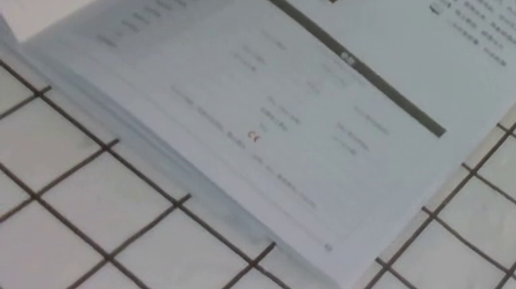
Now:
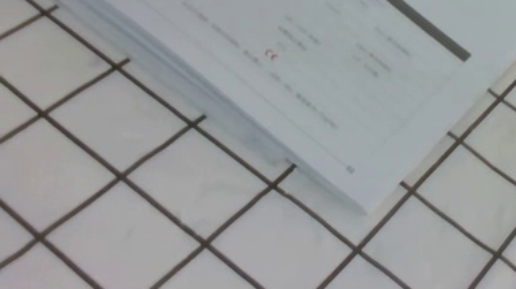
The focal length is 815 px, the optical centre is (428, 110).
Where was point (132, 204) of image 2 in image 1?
[119, 285]
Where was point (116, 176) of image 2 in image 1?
[104, 257]
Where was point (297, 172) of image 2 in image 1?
[276, 250]
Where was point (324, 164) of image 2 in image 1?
[302, 242]
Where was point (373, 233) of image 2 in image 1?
out of view
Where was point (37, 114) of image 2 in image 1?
[29, 197]
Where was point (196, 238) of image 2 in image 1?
out of view
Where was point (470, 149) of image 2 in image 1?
[443, 224]
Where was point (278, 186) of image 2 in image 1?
[258, 264]
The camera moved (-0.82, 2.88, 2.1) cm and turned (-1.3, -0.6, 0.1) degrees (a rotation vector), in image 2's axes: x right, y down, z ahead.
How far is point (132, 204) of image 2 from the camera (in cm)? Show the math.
Same point in image 1: (119, 285)
Lens distortion: small
Corrected for the turn = (119, 285) rotated by (1.3, 0.6, -0.1) degrees = (130, 266)
Disparity in y = 266 - 204 = 62 px
Pixels from centre = 266 - 110 = 156 px
Depth = (focal length · move down - pixels from centre · move ahead) / disparity = (815 · 2.88 - 156 · 2.1) / 62 = (2347.2 - 327.6) / 62 = 2019.6 / 62 = 32.6 cm
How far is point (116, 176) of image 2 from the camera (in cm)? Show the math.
Same point in image 1: (104, 257)
Lens distortion: small
Corrected for the turn = (104, 257) rotated by (1.3, 0.6, -0.1) degrees = (115, 238)
Disparity in y = 238 - 176 = 62 px
Pixels from centre = 238 - 110 = 128 px
Depth = (focal length · move down - pixels from centre · move ahead) / disparity = (815 · 2.88 - 128 · 2.1) / 62 = (2347.2 - 268.8) / 62 = 2078.4 / 62 = 33.5 cm
